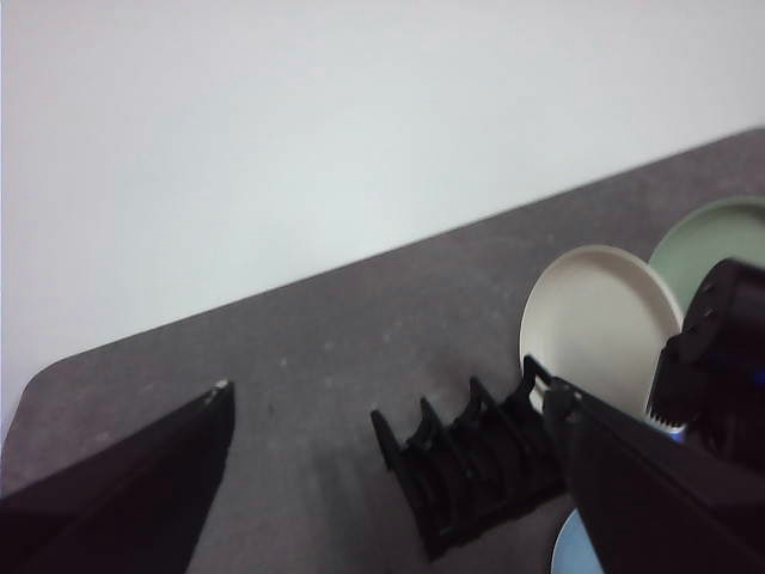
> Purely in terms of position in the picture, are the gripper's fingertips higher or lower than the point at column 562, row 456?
higher
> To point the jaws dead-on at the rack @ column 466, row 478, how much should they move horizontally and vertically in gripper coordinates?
7.1 centimetres right, then 27.7 centimetres down
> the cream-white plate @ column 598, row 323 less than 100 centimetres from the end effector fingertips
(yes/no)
yes
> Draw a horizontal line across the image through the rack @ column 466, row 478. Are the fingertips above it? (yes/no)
yes
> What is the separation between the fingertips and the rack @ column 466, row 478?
41.6 centimetres
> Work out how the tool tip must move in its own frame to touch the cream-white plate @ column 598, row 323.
19.8 centimetres right, then 14.3 centimetres down, then 36.2 centimetres forward
